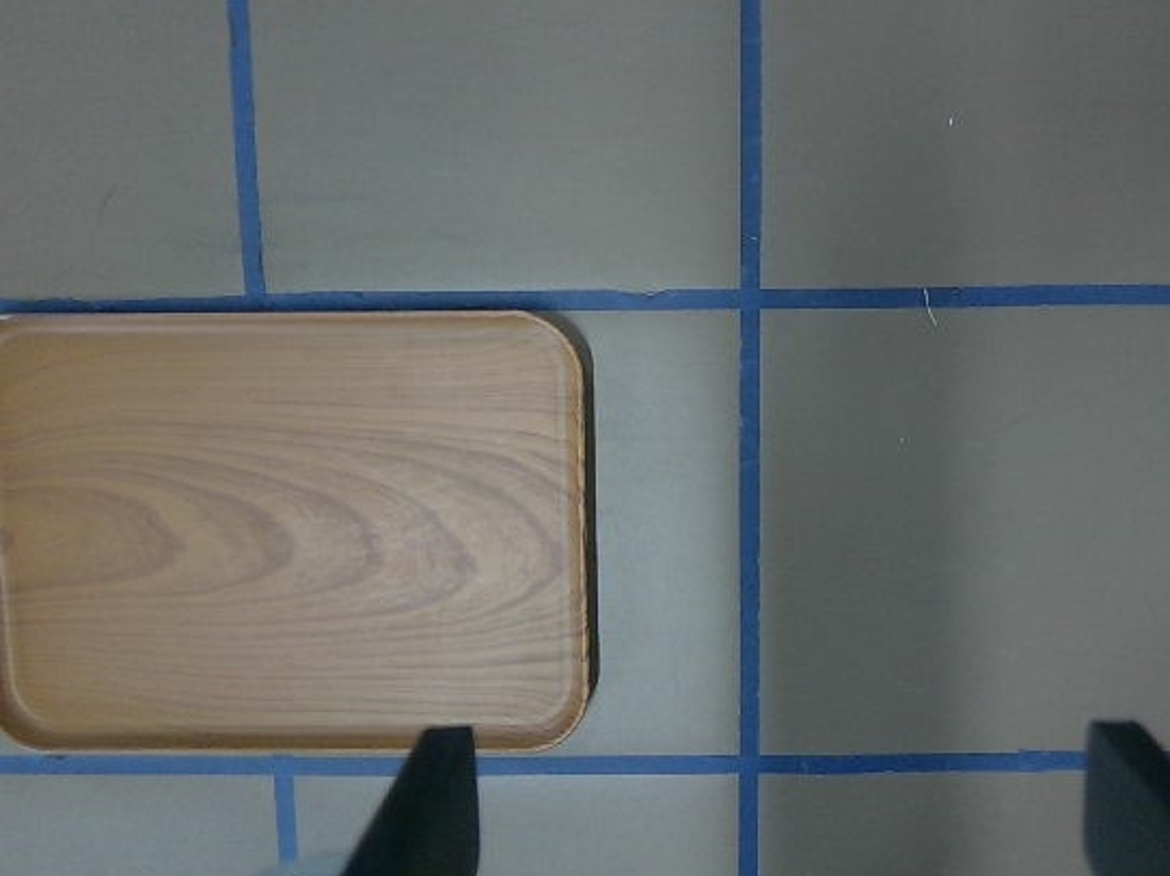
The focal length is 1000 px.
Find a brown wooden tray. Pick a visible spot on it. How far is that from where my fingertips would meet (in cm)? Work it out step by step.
Where the fingertips would meet: pixel (774, 749), depth ~ 16.0 cm
Brown wooden tray: pixel (294, 531), depth ~ 50.3 cm
Forward = object depth - fingertip depth = 50.3 - 16.0 = 34.3 cm
Right of the fingertips ~ -21.4 cm
Down from the fingertips ~ 1.4 cm
Distance = sqrt(forward**2 + right**2 + down**2) = sqrt(34.3**2 + (-21.4)**2 + 1.4**2) = 40.5 cm
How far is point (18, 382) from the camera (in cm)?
49.4
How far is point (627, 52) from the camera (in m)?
0.476
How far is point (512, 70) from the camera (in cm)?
47.8
